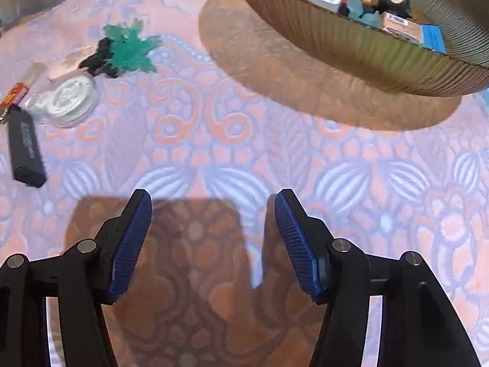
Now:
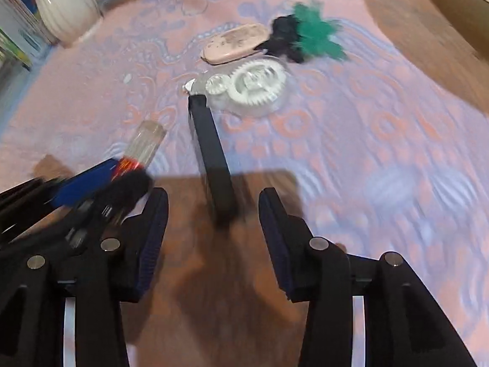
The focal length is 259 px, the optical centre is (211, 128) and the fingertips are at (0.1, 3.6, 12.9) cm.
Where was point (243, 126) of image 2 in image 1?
[56, 133]
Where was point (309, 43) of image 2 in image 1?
[120, 59]
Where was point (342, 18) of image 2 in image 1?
[167, 33]
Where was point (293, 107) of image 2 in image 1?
[95, 116]
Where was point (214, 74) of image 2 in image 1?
[45, 91]
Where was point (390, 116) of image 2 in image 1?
[176, 120]
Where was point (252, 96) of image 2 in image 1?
[60, 107]
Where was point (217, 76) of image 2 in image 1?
[45, 93]
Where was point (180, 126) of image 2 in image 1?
[6, 134]
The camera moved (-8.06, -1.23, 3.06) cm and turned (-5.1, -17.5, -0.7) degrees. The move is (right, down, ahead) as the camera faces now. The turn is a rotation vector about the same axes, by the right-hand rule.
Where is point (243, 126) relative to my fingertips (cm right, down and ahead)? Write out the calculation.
Match in image 1: (56, 133)
Lens distortion: too large to triangulate
Depth ≈ 16.7 cm
Right of the camera = (x - centre x) × depth / focal length = (243 - 211) × 16.7 / 259 = 2.1 cm
Down from the camera = (y - centre y) × depth / focal length = (126 - 128) × 16.7 / 259 = -0.1 cm
From the fingertips = (right, down, depth) - fingertips = (2.1, -0.1, 16.7) - (0.1, 3.6, 12.9) = (2.0, -3.7, 3.8) cm
Between the fingers? no
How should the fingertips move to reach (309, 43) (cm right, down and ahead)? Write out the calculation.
Match in image 1: (120, 59)
Lens distortion: too large to triangulate
Depth ≈ 16.6 cm
Right of the camera ≈ 6.9 cm
Down from the camera ≈ -5.9 cm
From the fingertips = (right, down, depth) - fingertips = (6.9, -5.9, 16.6) - (0.1, 3.6, 12.9) = (6.8, -9.5, 3.7) cm
Between the fingers? no
